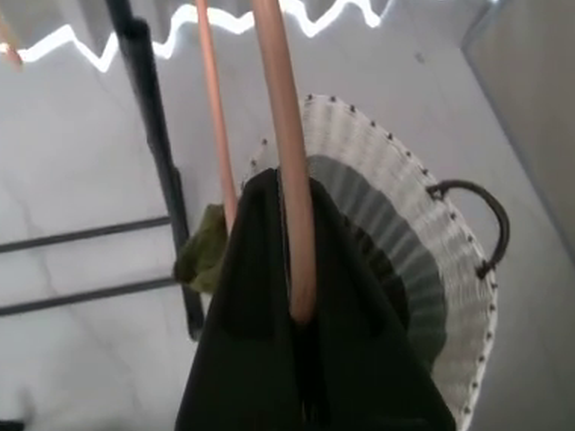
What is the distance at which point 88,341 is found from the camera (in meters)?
1.023

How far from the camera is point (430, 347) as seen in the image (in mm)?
847

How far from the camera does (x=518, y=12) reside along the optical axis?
4.017 feet

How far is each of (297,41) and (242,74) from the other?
0.188 metres

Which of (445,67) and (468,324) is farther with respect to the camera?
(445,67)

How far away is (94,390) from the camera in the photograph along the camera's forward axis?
99.5cm

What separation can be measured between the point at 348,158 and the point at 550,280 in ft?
2.174

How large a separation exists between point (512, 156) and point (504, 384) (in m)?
0.569

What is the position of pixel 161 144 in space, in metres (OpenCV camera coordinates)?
(-0.164, -0.092, 0.620)

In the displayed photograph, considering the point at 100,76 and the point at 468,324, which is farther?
the point at 100,76

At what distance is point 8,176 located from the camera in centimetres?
111.3

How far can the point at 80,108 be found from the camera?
1.195 metres

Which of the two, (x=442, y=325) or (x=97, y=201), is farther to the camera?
(x=97, y=201)

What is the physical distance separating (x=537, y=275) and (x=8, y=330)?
121.2 cm

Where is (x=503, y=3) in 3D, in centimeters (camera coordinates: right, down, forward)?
(54.2, -53.6, 126.3)

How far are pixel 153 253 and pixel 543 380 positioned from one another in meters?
0.909

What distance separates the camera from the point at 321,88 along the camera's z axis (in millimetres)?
1306

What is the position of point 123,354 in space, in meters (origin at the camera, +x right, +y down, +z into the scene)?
(-0.352, 0.298, 1.025)

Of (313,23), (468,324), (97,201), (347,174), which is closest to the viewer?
(468,324)

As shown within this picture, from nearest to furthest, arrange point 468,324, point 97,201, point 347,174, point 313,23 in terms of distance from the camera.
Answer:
point 468,324 → point 347,174 → point 97,201 → point 313,23

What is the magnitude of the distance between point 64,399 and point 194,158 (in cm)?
61.3

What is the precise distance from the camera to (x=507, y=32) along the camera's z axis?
4.141 ft

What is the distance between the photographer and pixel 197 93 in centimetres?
125.2
